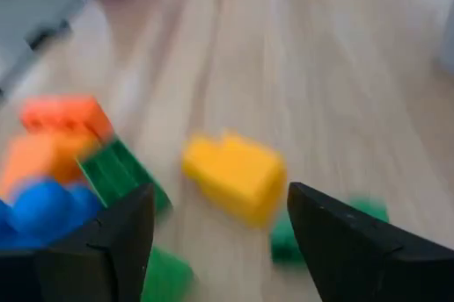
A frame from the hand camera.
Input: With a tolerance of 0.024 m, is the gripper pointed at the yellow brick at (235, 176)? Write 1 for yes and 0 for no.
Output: 1
